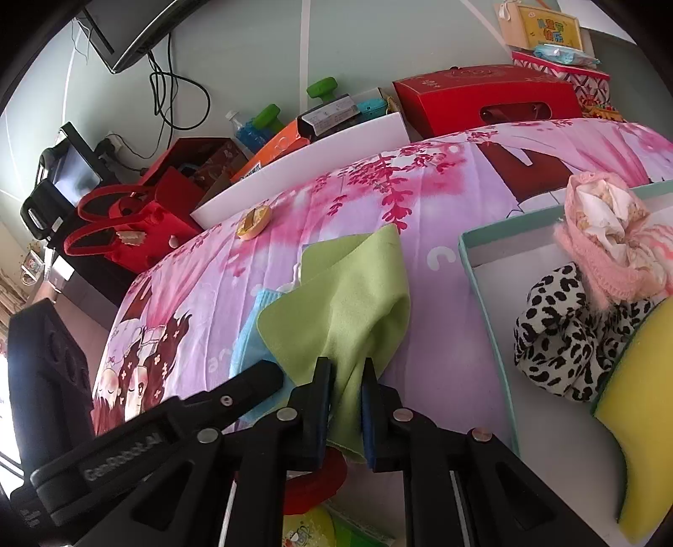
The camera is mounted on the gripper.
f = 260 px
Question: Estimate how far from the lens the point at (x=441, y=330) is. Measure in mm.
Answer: The point at (x=441, y=330) sits about 138 mm away.

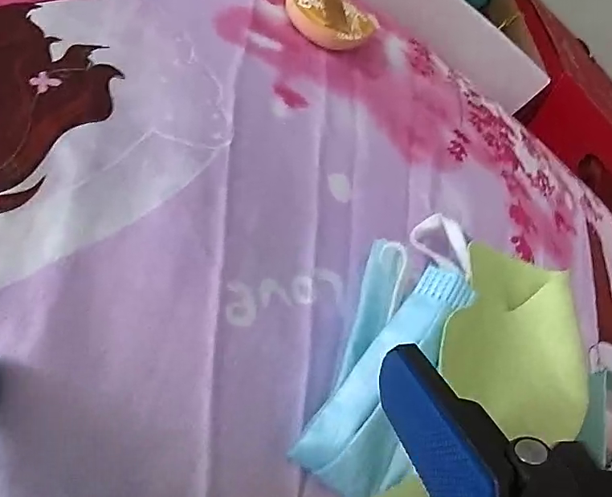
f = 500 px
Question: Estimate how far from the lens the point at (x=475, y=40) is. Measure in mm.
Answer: The point at (x=475, y=40) sits about 364 mm away.

